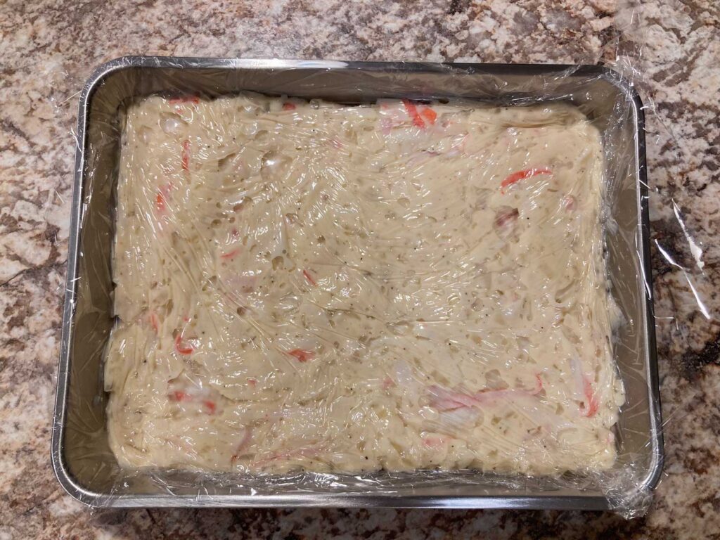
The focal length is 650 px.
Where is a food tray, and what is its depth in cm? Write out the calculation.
Location: (350, 87)
Endpoints: (69, 290), (648, 264)
Size in pixels = √((648 − 69)² + (290 − 264)²) = 580 px
True size ≈ 32.5 cm
Distance from the camera = focal length × true size / size in pixels = 650 × 32.5 / 580 = 36.4 cm
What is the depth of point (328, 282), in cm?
37.8
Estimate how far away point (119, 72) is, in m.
0.37
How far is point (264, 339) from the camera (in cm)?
37.2
